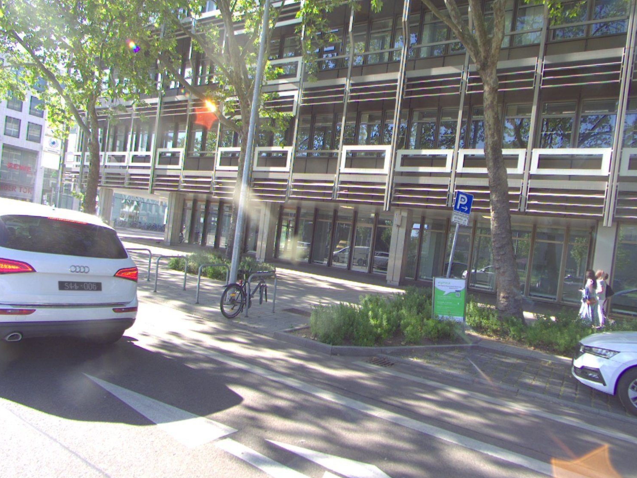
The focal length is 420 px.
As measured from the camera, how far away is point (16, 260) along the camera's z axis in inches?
166

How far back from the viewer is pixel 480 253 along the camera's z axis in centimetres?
2208

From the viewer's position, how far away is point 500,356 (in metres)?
7.82

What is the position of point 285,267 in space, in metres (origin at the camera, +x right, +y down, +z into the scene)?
(-1.59, 1.34, 20.94)

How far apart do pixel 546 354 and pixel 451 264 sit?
15.3 metres

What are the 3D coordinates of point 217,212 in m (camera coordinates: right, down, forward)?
(-6.55, -1.66, 28.01)

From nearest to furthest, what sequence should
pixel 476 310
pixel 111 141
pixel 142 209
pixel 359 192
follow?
1. pixel 476 310
2. pixel 359 192
3. pixel 111 141
4. pixel 142 209

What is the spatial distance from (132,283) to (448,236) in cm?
1664

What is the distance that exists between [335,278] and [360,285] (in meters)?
1.82

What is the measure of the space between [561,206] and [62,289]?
14741 millimetres

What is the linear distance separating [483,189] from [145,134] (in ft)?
70.7

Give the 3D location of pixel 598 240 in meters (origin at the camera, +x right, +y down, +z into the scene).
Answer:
(9.32, 0.03, 13.55)

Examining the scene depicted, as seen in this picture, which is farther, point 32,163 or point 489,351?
point 32,163

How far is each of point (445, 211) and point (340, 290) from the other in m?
5.56

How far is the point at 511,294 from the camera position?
10015mm

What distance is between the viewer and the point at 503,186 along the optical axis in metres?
9.80

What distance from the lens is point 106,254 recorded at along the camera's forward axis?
4988 millimetres

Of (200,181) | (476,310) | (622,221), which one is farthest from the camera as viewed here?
(200,181)

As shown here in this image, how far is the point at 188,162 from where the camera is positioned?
24987 mm

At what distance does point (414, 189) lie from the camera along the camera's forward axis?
52.8 ft

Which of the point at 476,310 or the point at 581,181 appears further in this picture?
the point at 581,181

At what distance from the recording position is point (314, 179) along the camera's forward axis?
61.6 feet
